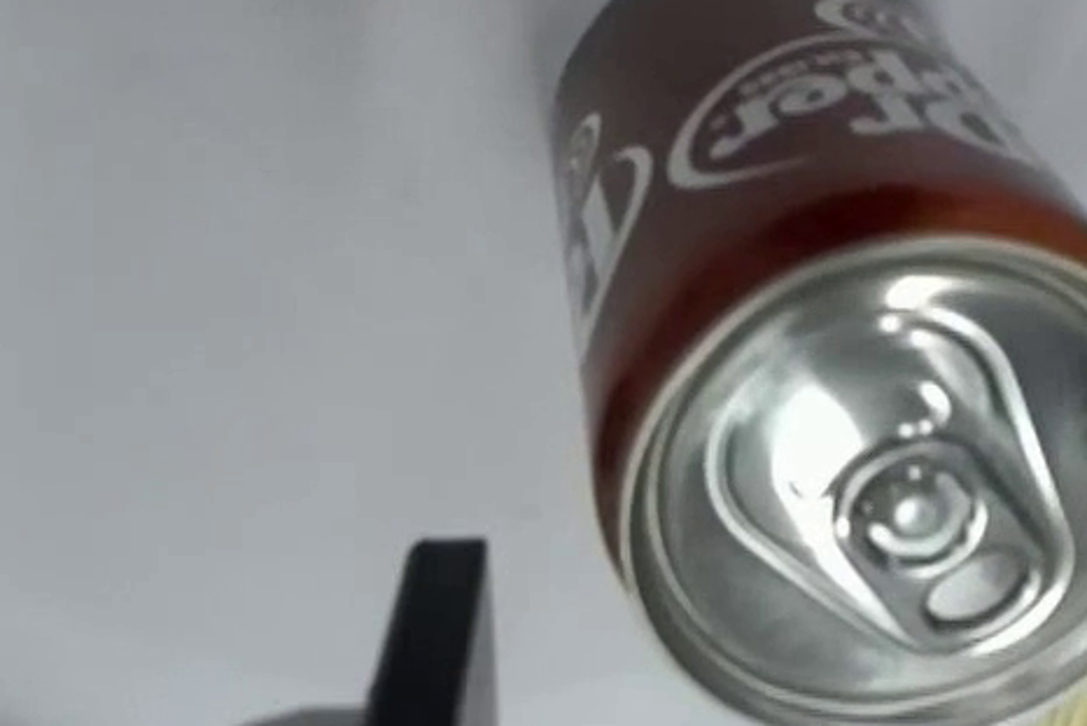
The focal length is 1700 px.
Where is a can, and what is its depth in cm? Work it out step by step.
Position in the image: (889, 393)
Endpoints: (606, 542), (1047, 170)
Span in pixels = √((1047 − 606)² + (542 − 170)²) = 577 px
Actual span ≈ 5.3 cm
Depth = focal length × actual span / span in pixels = 1700 × 5.3 / 577 = 15.6 cm
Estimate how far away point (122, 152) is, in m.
0.243
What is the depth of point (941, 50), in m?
0.196
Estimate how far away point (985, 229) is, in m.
0.144
